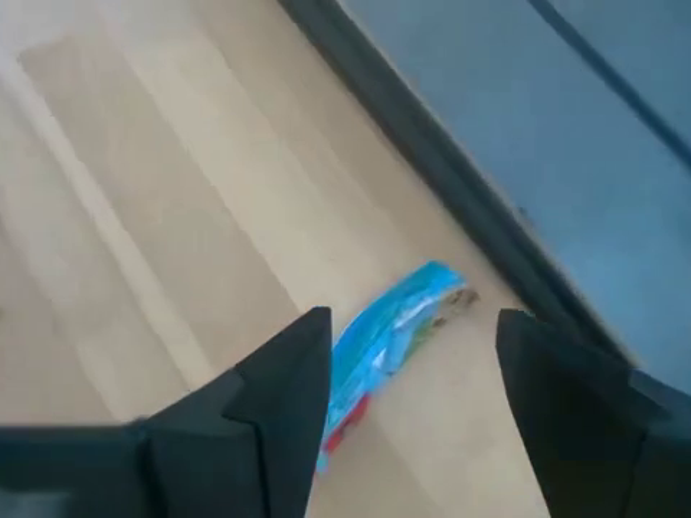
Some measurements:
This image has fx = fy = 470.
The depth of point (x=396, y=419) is 21.4 centimeters.
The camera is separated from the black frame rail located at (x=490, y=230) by 24.6 centimeters.
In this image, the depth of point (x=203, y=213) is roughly 23.6 centimeters.
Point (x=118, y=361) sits 20.9 centimeters from the camera.
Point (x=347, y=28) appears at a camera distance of 26.5 centimeters.
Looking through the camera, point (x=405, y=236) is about 24.4 centimeters away.
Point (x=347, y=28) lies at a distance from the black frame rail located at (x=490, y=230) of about 14.0 centimeters.
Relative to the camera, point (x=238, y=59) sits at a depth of 26.7 centimeters.
